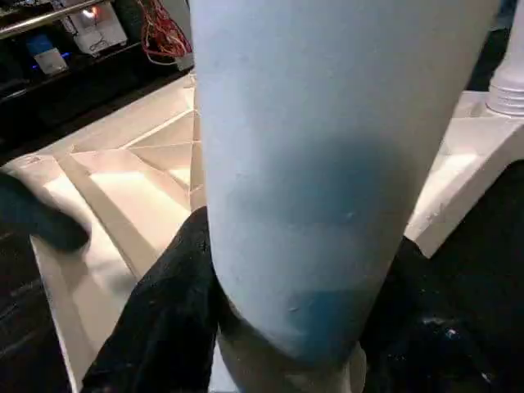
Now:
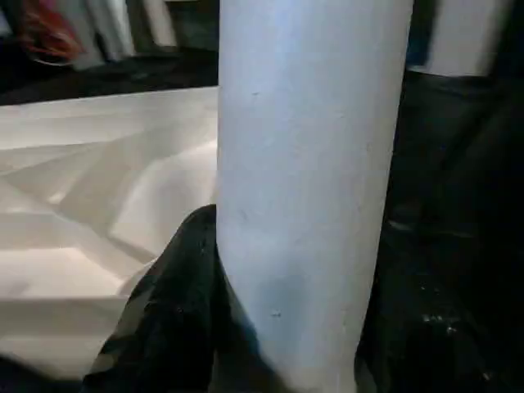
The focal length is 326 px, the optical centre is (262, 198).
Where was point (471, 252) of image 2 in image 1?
out of view
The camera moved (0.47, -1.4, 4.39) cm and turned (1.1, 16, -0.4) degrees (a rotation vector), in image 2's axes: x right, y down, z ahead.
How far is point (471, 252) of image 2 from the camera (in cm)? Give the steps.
Same point in image 1: out of view, so can't triangulate
Estimated depth ≈ 23.1 cm
